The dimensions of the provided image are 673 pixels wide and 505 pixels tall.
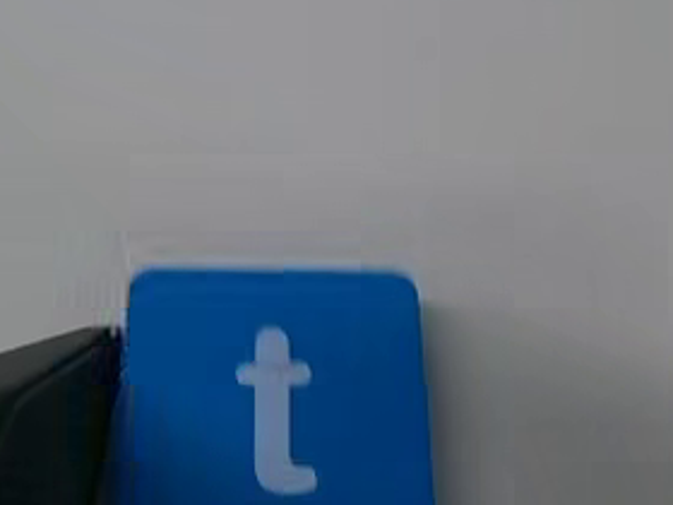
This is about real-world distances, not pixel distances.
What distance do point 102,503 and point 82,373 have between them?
0.069ft

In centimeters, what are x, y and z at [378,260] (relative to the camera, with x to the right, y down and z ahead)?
(0.5, 0.1, 11.6)

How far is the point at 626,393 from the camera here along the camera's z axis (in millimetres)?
109

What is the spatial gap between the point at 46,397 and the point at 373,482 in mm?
34

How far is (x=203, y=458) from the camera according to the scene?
0.307ft

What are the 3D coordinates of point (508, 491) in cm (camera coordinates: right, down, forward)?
(1.9, 2.7, 10.4)

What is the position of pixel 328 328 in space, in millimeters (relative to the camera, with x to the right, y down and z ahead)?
(-1, 8, 101)

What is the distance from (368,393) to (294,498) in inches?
0.52

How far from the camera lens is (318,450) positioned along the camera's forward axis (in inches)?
3.72

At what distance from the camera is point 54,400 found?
0.256 ft

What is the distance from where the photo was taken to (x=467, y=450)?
106mm

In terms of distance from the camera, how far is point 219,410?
0.096 m

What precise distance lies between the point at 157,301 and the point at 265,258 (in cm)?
1.9

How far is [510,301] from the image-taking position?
11.4 centimetres

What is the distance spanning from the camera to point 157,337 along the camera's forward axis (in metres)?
0.098

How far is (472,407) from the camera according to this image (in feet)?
0.356
